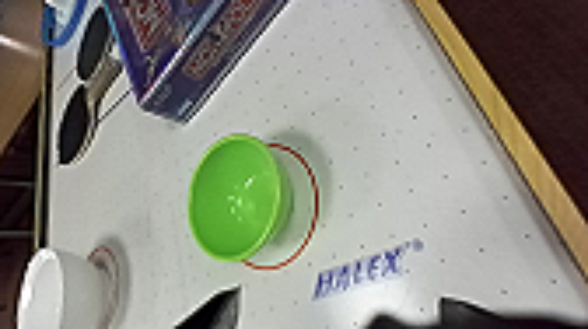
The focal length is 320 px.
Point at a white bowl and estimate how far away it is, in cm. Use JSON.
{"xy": [61, 288], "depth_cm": 39.1}
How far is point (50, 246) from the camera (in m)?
0.636
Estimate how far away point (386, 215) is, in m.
0.242
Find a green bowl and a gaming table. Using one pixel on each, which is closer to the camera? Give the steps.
Green bowl: pixel (239, 208), depth ≈ 32.1 cm
Gaming table: pixel (421, 159), depth ≈ 23.4 cm
Compare the depths: 23.4 < 32.1
Answer: gaming table
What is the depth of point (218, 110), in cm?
38.3
